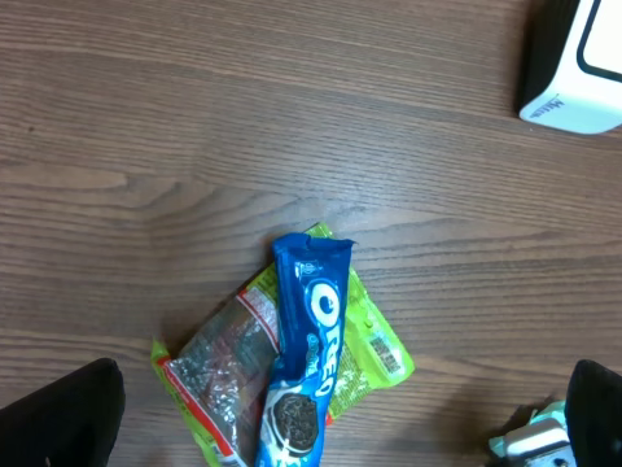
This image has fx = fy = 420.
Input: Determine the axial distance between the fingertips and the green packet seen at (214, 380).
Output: about 0.147 metres
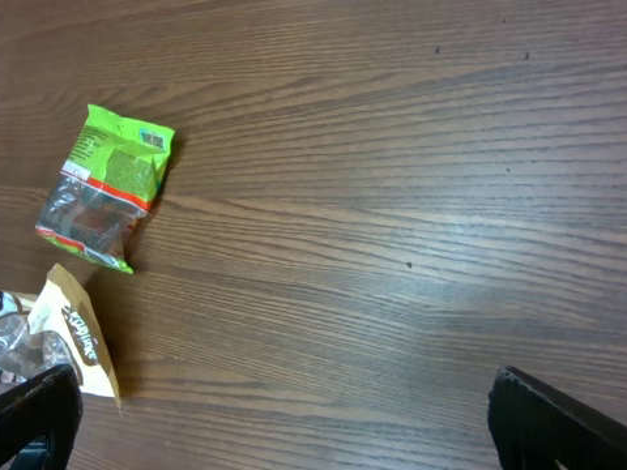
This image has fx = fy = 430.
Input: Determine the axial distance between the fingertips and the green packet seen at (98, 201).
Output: about 0.344 metres
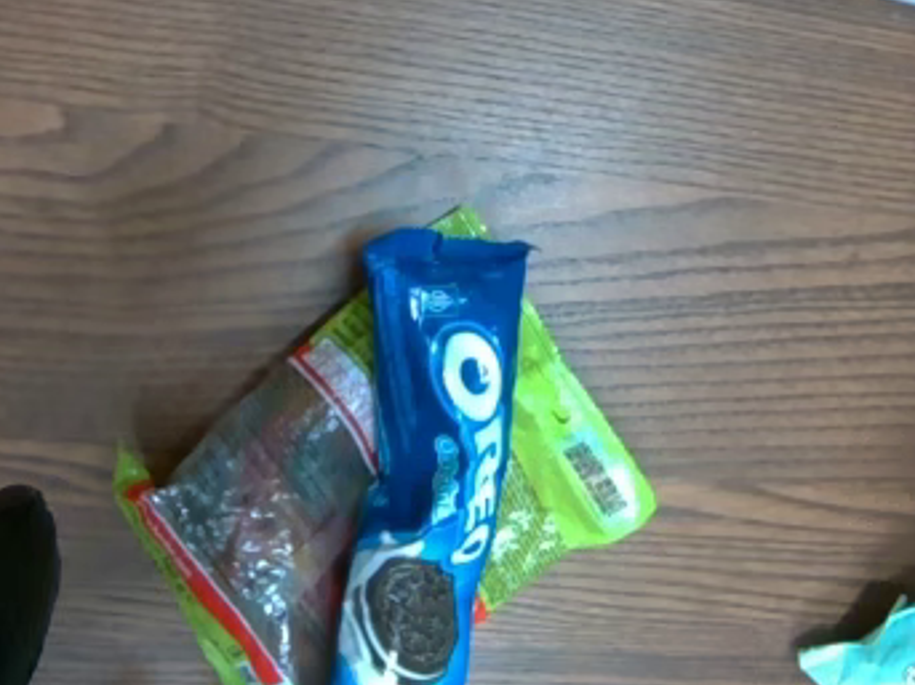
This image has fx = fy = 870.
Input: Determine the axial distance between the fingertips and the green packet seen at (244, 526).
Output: about 0.148 metres
